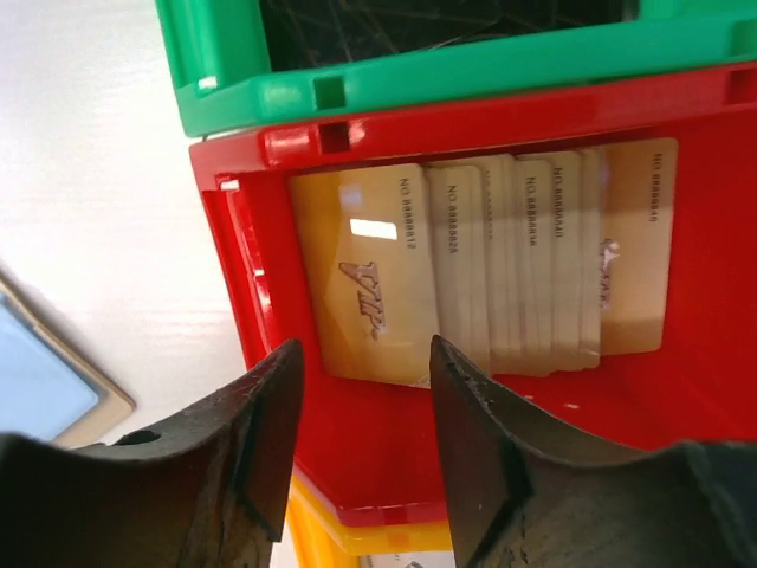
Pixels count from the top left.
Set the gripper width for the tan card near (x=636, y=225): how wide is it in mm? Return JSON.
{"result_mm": 25}

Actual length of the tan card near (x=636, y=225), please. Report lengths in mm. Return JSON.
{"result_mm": 84}

